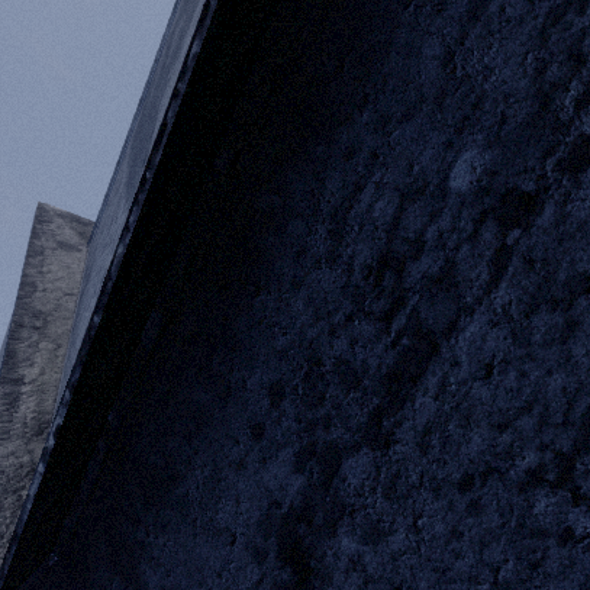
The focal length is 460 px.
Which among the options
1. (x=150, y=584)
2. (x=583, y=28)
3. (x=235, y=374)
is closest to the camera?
(x=583, y=28)

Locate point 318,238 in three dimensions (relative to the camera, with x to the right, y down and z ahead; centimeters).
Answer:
(13, -31, 242)

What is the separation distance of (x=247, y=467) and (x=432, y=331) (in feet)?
4.46

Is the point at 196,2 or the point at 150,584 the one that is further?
the point at 196,2

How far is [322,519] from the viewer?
103 inches

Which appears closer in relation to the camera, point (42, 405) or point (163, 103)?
point (163, 103)

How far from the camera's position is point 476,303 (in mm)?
2094

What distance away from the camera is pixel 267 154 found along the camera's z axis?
2497 millimetres

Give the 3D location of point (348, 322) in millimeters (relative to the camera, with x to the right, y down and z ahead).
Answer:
(283, 132, 2397)

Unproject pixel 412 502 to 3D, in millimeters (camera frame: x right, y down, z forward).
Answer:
(586, 1004, 2358)

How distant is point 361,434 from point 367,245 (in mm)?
965

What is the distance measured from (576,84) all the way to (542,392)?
4.36ft

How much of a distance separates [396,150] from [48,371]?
15.2 feet

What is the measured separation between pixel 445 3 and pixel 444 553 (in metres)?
2.60

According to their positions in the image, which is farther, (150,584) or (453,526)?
(150,584)

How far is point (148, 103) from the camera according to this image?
604 cm

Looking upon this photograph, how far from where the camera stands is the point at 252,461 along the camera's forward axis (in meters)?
2.77

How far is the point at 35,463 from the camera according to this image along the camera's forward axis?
4.25m

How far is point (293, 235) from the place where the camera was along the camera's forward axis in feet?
8.14

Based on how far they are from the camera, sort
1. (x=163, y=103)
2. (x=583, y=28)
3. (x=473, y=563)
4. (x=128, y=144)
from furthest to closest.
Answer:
(x=128, y=144), (x=163, y=103), (x=473, y=563), (x=583, y=28)

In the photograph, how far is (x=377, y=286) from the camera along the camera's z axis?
2.30 m

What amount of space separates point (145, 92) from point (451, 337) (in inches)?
279

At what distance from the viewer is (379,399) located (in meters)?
2.37
